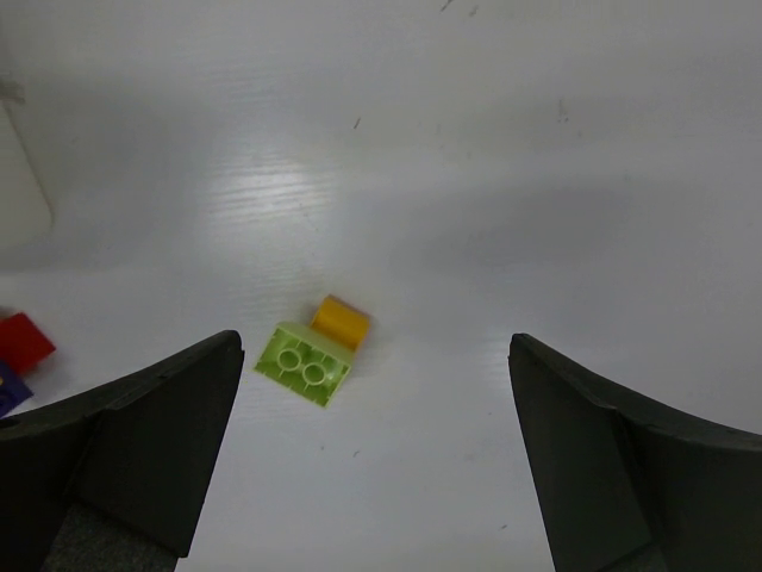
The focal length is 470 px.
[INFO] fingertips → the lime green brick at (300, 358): 11.9 cm
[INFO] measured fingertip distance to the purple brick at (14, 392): 25.7 cm
